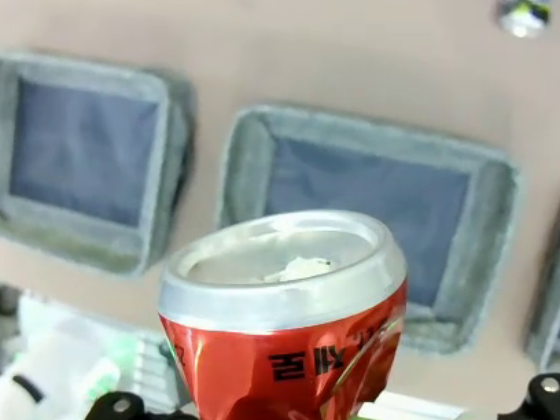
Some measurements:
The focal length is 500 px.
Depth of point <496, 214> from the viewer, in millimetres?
493mm
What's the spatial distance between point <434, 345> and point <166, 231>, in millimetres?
319mm
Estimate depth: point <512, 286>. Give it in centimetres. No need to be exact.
54cm
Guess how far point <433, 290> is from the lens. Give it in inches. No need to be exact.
22in
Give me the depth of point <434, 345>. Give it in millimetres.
500mm
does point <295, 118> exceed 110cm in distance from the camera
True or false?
False
